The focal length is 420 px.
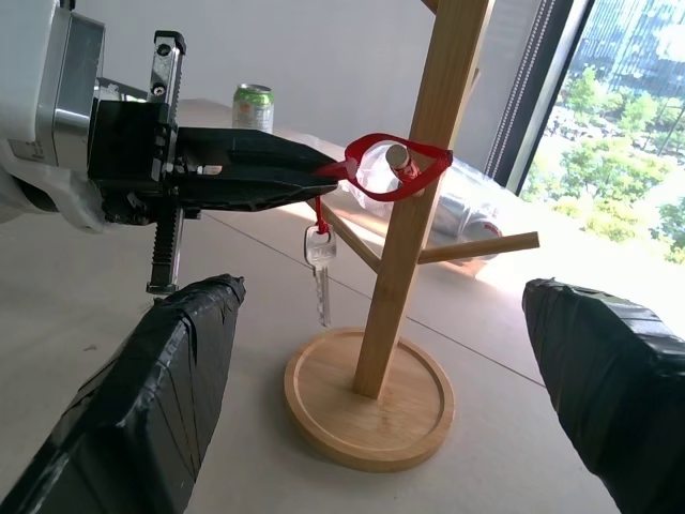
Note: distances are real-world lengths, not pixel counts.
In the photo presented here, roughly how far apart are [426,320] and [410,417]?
0.113 meters

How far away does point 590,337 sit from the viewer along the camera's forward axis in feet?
0.245

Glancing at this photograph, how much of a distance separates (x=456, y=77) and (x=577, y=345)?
0.140 metres

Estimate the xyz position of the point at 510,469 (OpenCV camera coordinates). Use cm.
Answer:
(10.4, 12.7, 25.0)

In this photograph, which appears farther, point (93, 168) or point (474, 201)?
point (474, 201)

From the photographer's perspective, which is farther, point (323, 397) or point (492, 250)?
point (323, 397)

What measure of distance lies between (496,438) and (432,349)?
82 mm

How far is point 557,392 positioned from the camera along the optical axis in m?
0.085

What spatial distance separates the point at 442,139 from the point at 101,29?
0.454 feet

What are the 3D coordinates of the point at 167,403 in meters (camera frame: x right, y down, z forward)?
(-0.026, 0.022, 0.063)

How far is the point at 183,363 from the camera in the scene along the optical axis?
0.068 meters

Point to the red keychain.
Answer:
(383, 160)

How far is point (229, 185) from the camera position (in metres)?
0.183

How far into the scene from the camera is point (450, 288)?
1.389 feet

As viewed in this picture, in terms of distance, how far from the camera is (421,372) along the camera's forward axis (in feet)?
0.984

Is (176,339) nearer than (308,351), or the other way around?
(176,339)

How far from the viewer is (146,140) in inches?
6.32

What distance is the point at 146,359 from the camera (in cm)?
6.3
